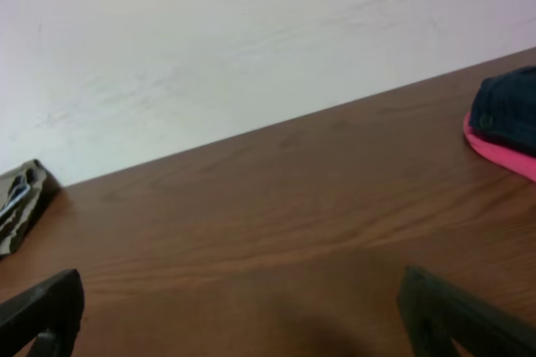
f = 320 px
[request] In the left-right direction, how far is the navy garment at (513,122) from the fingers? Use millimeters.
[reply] right: 258 millimeters
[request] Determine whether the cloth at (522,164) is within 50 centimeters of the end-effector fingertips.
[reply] yes
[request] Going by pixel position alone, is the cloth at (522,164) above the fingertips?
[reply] yes
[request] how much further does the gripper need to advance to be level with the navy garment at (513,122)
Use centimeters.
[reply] 22 centimeters
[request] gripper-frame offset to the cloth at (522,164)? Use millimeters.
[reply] right: 273 millimeters; down: 45 millimeters; forward: 216 millimeters
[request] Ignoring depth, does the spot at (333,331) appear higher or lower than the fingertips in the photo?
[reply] lower
